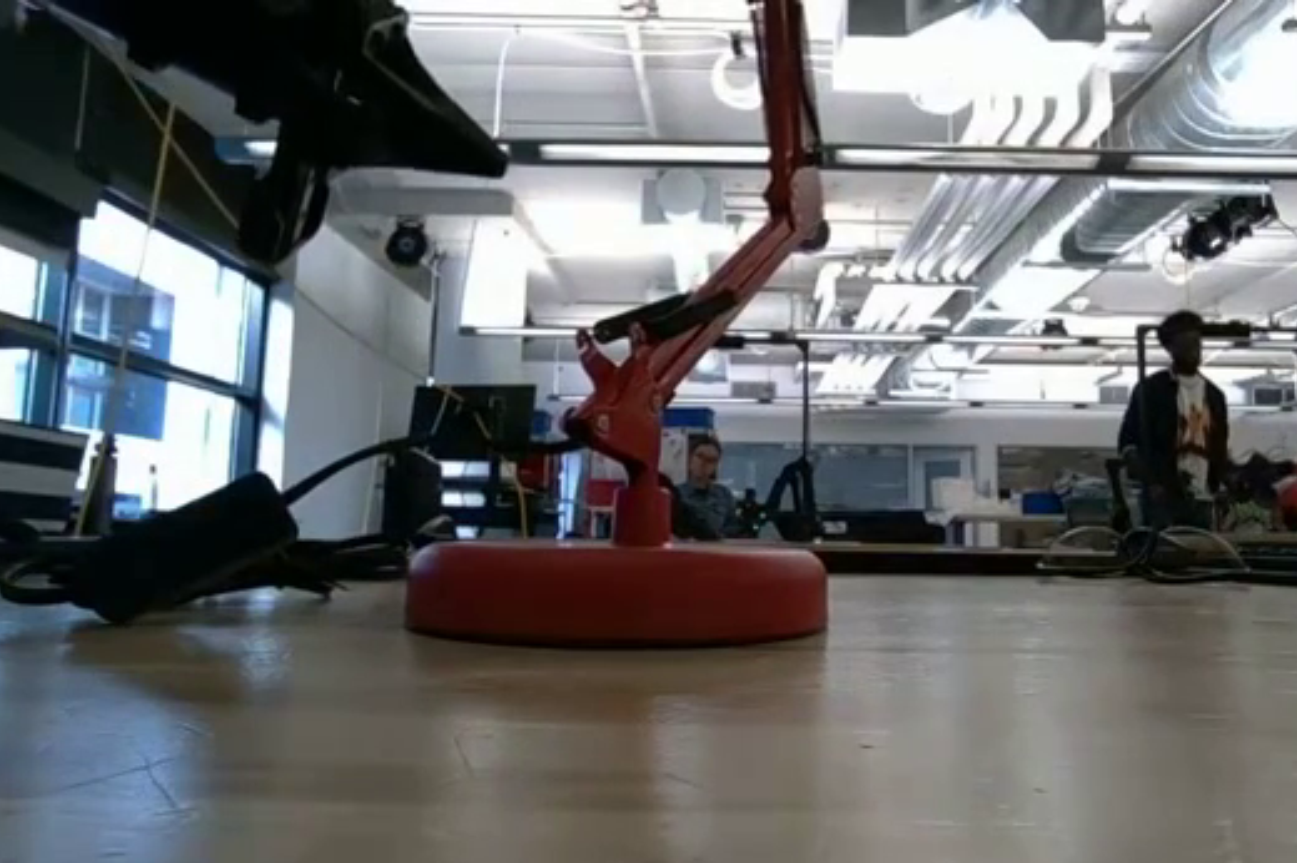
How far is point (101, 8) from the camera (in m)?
0.321
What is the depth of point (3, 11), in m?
0.336
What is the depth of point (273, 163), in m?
0.377
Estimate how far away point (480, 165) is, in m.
0.374
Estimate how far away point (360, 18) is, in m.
0.324
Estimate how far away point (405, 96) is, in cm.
34.4
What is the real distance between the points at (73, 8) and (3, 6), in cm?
3.9
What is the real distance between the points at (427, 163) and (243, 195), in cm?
8.3
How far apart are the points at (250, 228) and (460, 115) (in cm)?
10.8
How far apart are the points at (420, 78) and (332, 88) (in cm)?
3.8
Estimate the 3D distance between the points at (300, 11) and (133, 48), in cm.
6.8
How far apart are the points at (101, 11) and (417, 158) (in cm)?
12.5
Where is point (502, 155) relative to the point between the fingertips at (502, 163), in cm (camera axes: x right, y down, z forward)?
0.1, -0.2, -0.5
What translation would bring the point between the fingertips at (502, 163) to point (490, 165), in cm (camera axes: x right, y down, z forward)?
-0.4, 0.3, -0.7
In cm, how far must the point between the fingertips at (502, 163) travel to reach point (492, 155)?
0.9
